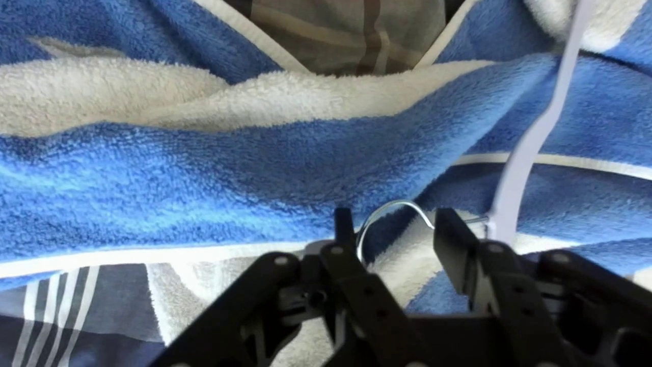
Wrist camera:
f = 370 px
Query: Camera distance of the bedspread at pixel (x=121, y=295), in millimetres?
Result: About 233 millimetres.
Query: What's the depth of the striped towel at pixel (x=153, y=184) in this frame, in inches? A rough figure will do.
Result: Somewhere near 6 inches.
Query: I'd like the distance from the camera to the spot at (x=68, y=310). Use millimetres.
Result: About 229 millimetres.
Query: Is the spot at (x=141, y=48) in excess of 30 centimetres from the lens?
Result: No.
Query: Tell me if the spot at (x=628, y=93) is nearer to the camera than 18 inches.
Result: Yes.
